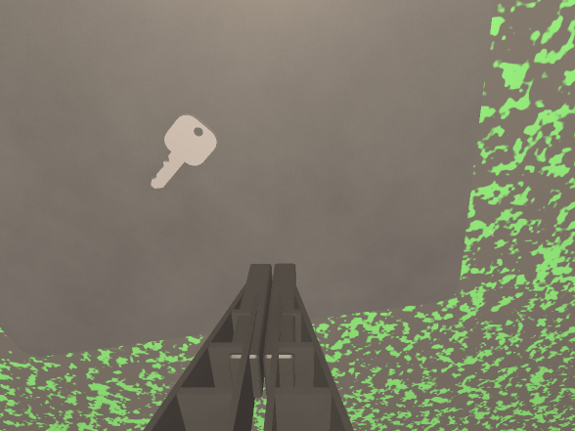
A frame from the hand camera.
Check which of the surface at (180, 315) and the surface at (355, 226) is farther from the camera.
The surface at (180, 315).
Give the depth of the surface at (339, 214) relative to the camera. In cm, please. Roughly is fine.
16 cm.
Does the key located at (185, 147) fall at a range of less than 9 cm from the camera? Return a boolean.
False
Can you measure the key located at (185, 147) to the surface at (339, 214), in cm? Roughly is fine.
8 cm.
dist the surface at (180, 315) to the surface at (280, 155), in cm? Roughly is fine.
12 cm.
